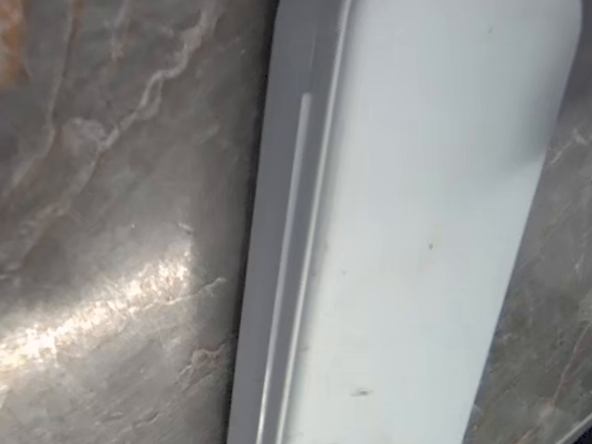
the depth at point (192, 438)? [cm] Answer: Approximately 16.2 centimetres.
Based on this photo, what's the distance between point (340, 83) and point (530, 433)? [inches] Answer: Approximately 10.0 inches.
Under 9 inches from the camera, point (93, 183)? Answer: Yes.
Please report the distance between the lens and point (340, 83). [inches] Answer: Approximately 4.9 inches.
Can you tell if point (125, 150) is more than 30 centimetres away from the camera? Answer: No.
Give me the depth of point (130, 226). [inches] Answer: Approximately 5.2 inches.
